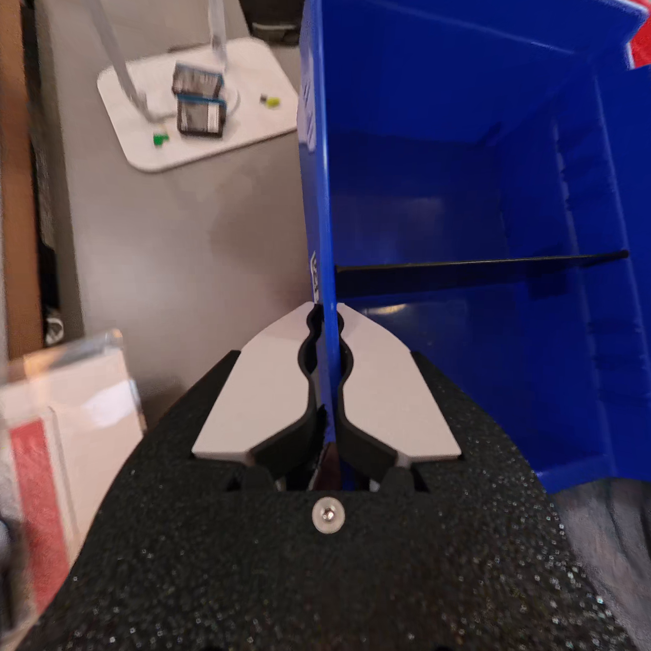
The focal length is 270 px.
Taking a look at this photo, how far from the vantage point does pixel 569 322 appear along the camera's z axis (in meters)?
0.207

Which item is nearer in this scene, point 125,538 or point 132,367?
point 125,538

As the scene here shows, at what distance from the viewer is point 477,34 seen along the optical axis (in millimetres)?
166

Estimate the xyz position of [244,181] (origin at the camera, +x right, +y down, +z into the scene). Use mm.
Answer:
(-97, -172, 327)

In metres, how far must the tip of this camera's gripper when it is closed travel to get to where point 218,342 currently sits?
0.173

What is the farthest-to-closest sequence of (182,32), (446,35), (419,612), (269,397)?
(182,32) > (446,35) > (269,397) > (419,612)

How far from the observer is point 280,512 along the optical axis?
0.163ft

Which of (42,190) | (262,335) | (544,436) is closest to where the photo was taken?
(262,335)

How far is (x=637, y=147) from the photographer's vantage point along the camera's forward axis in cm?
16.8

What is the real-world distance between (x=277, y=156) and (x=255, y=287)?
178 mm

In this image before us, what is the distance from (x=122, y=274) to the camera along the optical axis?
11.17 inches

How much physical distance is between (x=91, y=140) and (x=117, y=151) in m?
0.033

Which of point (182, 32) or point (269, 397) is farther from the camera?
point (182, 32)

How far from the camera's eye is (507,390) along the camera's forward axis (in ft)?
0.742

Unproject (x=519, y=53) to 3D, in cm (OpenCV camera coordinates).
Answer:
(12.7, -17.8, 17.9)

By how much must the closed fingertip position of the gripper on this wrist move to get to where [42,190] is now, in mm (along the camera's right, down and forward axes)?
(-309, -138, 154)

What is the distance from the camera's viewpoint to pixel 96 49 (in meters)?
0.357

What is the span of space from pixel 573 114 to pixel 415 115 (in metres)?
0.109

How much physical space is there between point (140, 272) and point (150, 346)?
0.268ft

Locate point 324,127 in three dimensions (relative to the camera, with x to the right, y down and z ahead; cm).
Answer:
(0.0, -7.7, 10.6)

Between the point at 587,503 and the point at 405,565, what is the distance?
15.68 inches

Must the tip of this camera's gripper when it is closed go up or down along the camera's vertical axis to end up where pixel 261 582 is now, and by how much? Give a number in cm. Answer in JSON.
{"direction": "down", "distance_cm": 4.9}

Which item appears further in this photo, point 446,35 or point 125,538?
point 446,35

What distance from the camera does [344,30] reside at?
15.5 centimetres

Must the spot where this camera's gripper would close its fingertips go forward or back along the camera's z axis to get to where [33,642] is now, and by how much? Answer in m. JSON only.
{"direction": "back", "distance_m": 0.104}

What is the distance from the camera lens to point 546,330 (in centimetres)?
22.1

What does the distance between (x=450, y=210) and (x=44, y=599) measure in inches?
15.66
